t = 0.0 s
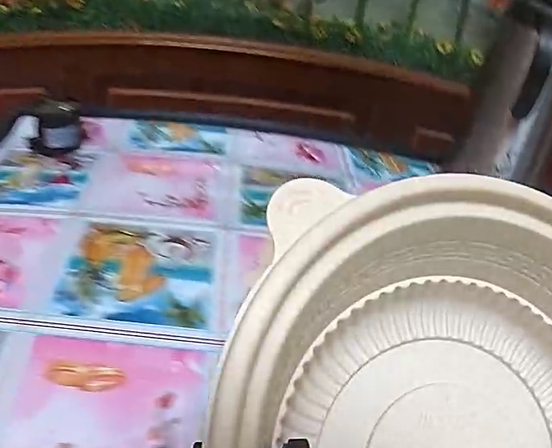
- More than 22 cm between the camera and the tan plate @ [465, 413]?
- No.
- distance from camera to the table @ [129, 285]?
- 38.1 cm.
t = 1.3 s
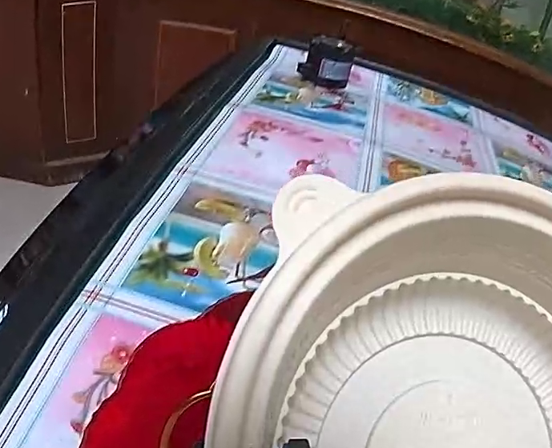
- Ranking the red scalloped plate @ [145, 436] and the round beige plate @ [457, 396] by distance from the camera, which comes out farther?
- The red scalloped plate.
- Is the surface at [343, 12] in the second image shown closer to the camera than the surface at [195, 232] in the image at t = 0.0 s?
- No.
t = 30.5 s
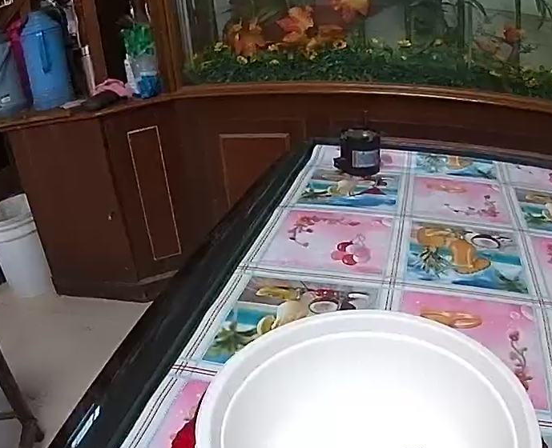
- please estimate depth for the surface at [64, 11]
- 159.6 cm.
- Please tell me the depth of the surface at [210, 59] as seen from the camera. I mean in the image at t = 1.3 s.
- 140.2 cm.
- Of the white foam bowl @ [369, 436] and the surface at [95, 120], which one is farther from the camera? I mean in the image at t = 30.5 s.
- The surface at [95, 120].
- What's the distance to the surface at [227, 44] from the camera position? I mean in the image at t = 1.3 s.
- 136.2 cm.
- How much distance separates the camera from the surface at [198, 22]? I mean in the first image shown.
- 126.3 cm.
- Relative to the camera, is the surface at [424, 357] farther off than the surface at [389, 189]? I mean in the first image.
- Yes.
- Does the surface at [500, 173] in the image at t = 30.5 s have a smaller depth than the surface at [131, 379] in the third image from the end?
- No.
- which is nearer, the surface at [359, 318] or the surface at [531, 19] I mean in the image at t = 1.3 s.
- The surface at [359, 318].
